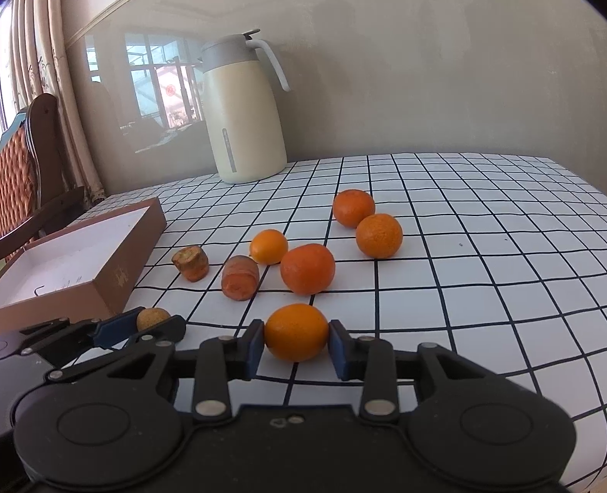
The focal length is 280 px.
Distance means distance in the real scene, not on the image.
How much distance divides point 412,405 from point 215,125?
0.485 meters

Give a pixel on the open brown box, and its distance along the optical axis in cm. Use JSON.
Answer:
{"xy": [72, 259], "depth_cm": 35.1}

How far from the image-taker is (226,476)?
36 mm

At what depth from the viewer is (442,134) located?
50.2cm

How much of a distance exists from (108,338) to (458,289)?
24.8 cm

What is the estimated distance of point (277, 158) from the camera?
0.496 meters

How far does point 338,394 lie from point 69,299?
239 millimetres

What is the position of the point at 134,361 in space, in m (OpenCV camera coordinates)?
(-0.053, 0.036, 0.073)

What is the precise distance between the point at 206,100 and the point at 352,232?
0.362m

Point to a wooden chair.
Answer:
(26, 159)

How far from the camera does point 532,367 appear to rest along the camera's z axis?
115mm

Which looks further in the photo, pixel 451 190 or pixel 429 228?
pixel 451 190

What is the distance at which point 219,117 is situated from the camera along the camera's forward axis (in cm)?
43.9

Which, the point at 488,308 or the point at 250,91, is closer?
the point at 488,308

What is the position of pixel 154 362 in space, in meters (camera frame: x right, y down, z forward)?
(-0.045, 0.035, 0.073)

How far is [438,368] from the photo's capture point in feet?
0.234

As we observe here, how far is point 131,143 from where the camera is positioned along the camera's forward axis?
64.2cm

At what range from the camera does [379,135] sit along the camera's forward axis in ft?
1.750

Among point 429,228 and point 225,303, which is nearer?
point 225,303
